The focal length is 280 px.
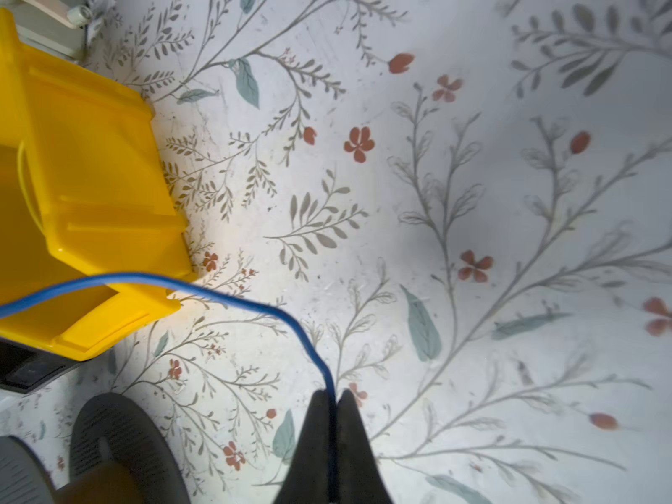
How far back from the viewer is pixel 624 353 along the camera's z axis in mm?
105

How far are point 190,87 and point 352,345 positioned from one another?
19.9 cm

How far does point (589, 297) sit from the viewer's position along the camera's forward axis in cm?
10.8

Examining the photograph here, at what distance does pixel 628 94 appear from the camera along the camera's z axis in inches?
3.96

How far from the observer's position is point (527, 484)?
0.121m

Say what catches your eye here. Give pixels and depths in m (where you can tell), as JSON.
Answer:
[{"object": "thin bright blue springy wire", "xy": [225, 299]}, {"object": "yellow plastic box", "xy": [77, 174], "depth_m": 0.152}]

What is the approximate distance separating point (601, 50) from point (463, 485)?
0.177 m

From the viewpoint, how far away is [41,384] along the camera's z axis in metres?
0.257

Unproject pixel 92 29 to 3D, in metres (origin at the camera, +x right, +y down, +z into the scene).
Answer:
(-0.222, -0.191, 0.252)

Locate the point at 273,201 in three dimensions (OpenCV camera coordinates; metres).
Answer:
(-0.038, -0.029, 0.173)

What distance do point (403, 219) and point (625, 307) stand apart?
0.088m

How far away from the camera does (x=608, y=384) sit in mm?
107

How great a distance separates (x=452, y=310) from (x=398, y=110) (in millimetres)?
93

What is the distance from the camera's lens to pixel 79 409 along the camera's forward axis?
0.961 feet

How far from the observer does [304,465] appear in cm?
6.3

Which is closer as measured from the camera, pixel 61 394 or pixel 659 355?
pixel 659 355

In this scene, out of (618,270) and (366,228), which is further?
(366,228)

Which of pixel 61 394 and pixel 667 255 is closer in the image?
pixel 667 255
